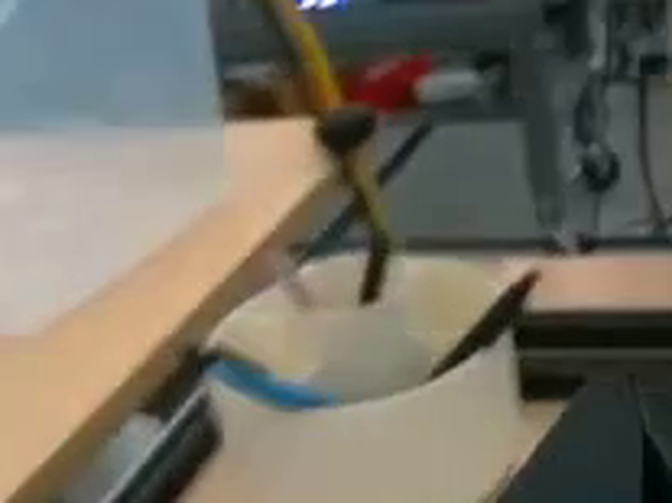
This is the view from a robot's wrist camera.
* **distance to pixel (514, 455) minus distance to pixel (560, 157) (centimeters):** -149.1
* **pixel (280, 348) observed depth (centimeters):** 49.3
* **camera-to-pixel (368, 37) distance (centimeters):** 211.9
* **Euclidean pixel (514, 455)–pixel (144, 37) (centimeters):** 44.0
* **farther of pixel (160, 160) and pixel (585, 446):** pixel (160, 160)
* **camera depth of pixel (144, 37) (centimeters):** 81.3
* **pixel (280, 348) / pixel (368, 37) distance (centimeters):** 169.5
